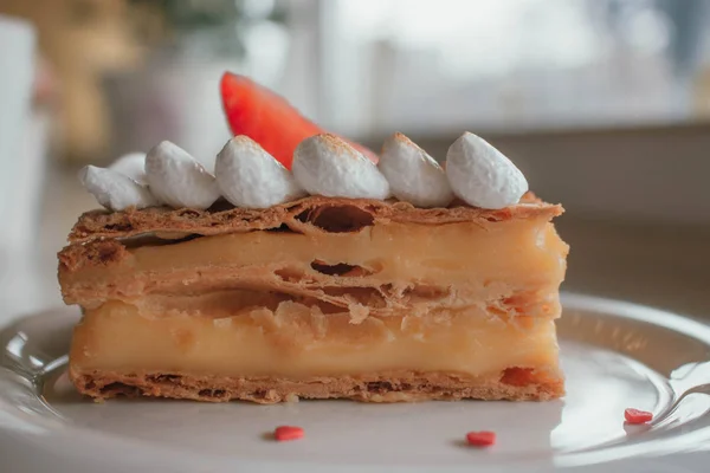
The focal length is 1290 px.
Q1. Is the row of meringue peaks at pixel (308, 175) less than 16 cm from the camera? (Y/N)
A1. N

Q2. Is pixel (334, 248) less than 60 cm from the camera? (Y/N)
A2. Y

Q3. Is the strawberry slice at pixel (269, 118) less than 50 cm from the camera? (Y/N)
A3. Y

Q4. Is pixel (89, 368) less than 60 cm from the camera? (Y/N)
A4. Y

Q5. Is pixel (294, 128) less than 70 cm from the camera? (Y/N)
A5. Y

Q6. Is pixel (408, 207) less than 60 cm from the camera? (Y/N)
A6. Y

